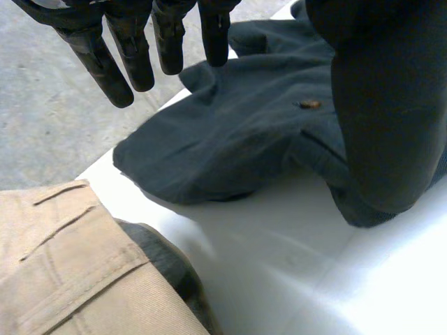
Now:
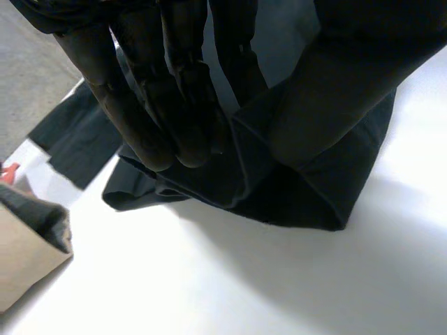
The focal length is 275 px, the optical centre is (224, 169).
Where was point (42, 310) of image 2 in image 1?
out of view
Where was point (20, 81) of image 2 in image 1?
[103, 103]
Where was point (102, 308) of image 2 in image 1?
out of view
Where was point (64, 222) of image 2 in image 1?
[202, 297]
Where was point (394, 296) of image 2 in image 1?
out of view
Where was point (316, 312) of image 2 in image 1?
out of view
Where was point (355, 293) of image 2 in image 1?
out of view
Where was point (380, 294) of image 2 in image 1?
out of view
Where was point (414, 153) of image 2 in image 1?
out of view
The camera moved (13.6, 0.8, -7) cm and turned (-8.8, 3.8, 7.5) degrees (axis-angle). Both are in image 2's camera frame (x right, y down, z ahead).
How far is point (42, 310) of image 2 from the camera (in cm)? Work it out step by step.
In image 1: out of view, so can't triangulate
Depth by eye ≈ 20.2 cm
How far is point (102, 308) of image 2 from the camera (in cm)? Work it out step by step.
In image 1: out of view, so can't triangulate
Depth by eye ≈ 18.0 cm
